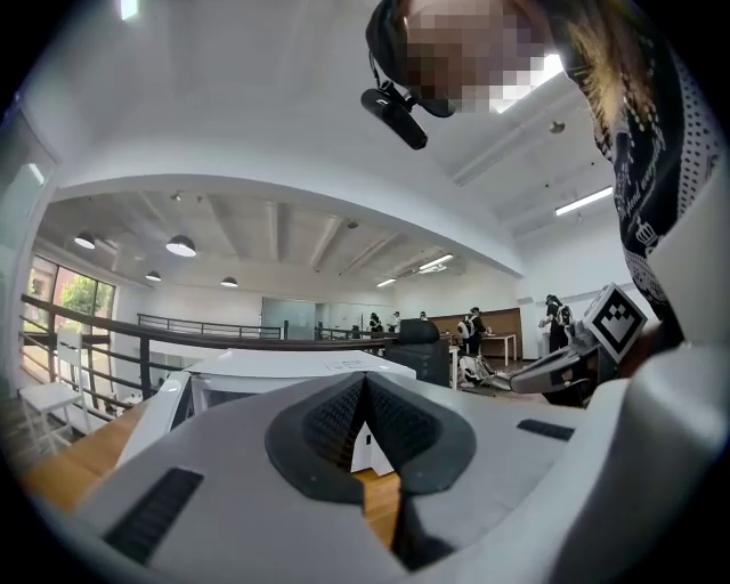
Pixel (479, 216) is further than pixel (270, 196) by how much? 1.35 m
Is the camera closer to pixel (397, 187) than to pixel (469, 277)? yes
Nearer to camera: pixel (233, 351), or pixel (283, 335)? pixel (233, 351)
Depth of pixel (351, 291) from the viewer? 5.34 m
